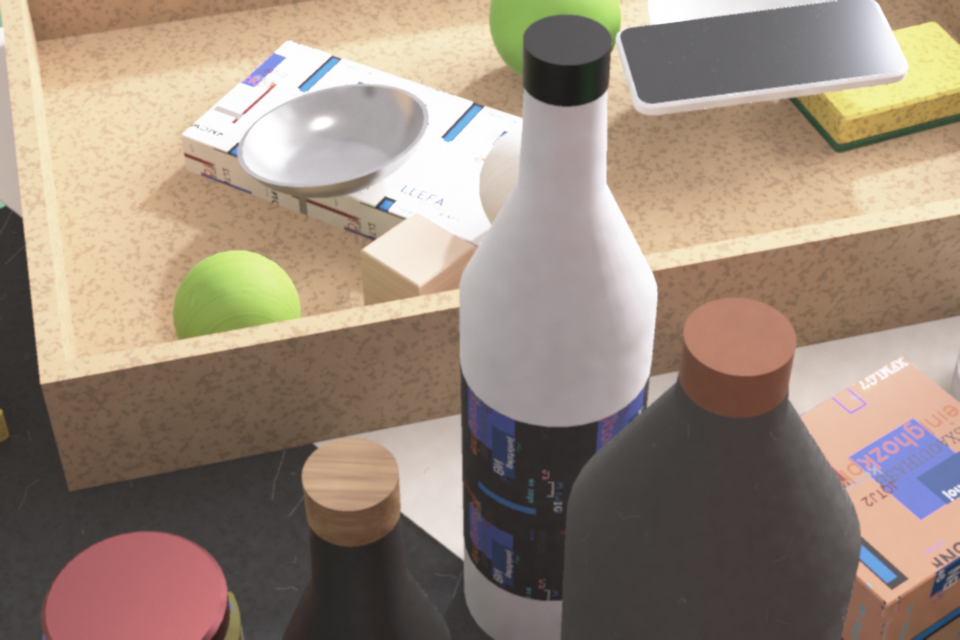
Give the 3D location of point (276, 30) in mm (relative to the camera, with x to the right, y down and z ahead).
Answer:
(-133, -189, 1095)

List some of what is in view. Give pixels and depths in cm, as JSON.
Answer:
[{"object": "bottle", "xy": [547, 336], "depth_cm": 61.4}, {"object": "bowl", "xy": [334, 140], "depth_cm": 95.9}]

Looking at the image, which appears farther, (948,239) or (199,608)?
(948,239)

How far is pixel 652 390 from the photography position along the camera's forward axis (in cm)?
86.3

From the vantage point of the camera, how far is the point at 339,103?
967 mm

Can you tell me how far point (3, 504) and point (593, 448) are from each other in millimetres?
319

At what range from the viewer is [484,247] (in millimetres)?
628

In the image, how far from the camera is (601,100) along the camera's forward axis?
1.879ft

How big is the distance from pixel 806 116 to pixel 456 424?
0.326 meters

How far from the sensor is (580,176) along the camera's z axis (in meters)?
0.587

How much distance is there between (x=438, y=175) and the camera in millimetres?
943

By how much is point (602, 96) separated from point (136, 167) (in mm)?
487

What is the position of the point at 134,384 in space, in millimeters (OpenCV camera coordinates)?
(-160, 30, 779)

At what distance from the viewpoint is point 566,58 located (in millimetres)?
556

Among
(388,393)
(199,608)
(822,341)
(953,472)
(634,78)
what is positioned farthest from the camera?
(634,78)

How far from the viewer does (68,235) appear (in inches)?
37.34

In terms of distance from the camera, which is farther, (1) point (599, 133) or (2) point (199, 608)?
(2) point (199, 608)

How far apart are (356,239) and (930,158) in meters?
0.344
